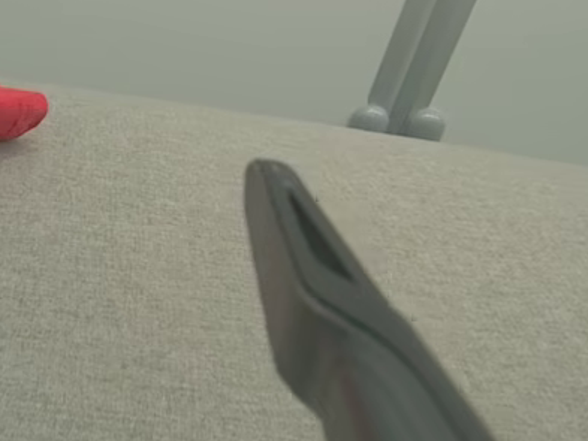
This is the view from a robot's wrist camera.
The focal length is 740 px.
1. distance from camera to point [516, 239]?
about 39.5 cm
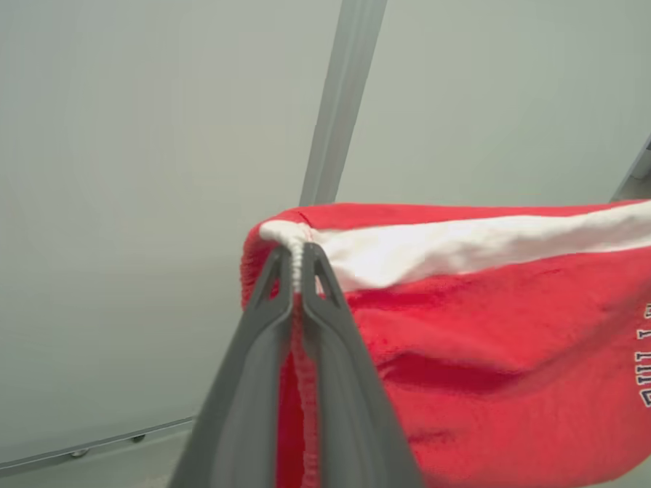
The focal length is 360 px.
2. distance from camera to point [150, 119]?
about 34.0 cm
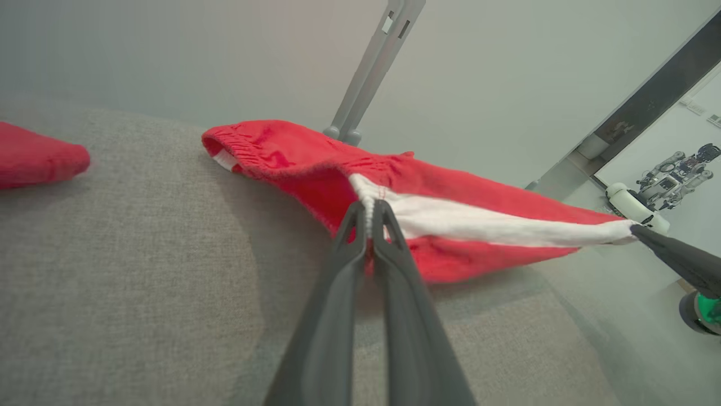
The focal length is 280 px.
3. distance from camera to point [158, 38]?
about 41.6 cm
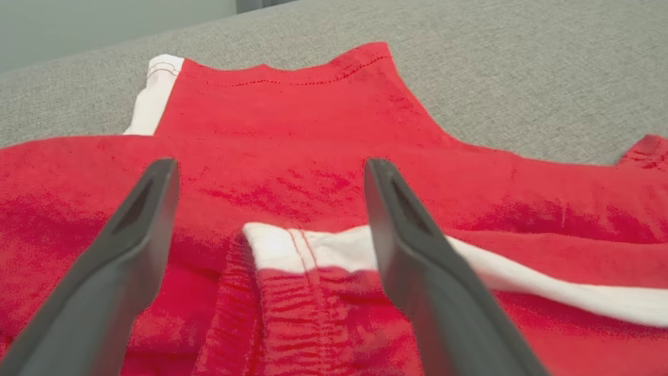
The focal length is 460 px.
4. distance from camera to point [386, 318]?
about 13.1 cm
